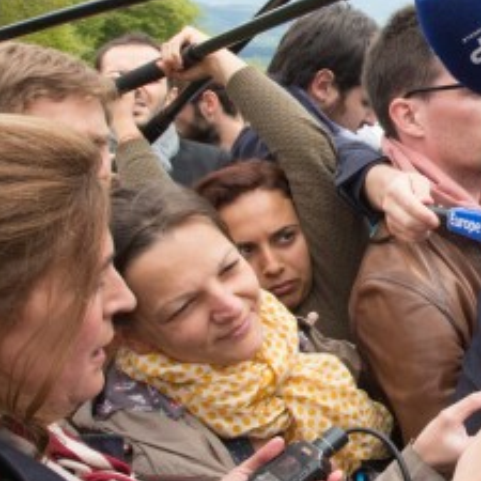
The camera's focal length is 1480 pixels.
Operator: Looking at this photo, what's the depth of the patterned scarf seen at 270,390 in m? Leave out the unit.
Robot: 1.58
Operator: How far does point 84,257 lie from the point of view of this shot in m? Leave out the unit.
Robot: 1.18
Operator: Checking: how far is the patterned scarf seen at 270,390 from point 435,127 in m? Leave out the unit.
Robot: 0.45
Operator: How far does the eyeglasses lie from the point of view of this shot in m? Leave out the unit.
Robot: 1.74
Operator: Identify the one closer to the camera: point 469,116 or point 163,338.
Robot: point 163,338
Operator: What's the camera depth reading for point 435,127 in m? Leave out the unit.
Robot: 1.86
